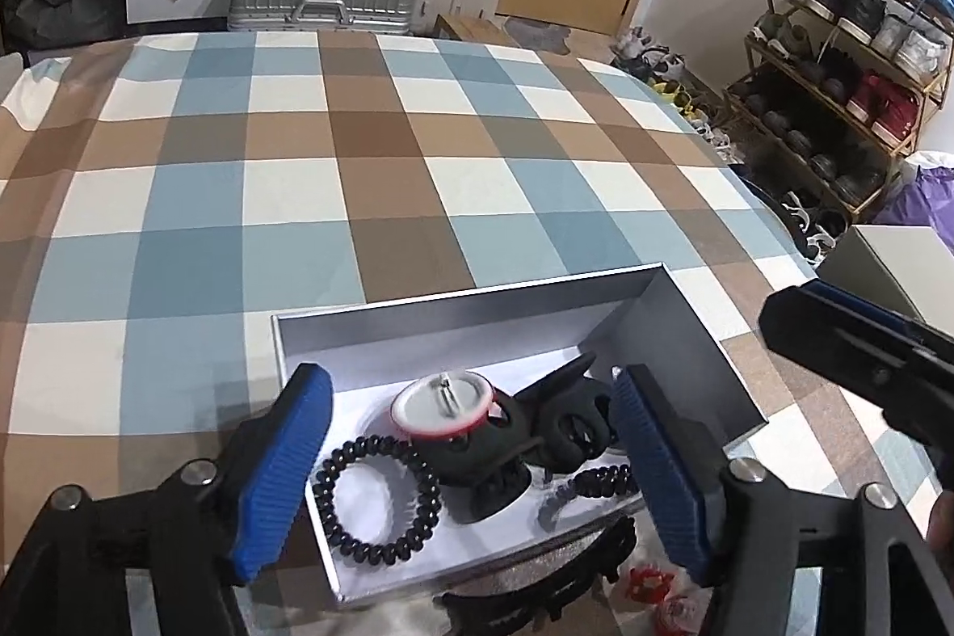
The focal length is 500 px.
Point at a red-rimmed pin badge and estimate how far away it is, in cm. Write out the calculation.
Position in the image: (443, 408)
Endpoints: (389, 415), (493, 398)
Size in the image = √((493 − 389)² + (415 − 398)²) = 105 px
Real size ≈ 4.1 cm
Distance from the camera = focal length × real size / size in the image = 500 × 4.1 / 105 = 19.5 cm
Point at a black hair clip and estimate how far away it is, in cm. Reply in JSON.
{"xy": [540, 591], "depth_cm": 16.1}
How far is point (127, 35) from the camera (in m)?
1.156
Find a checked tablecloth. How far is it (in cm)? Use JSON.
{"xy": [309, 148], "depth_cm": 33.2}
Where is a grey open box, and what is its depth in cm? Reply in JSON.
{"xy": [472, 318], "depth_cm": 20.5}
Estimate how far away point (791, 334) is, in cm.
11.0
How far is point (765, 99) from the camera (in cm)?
138.9
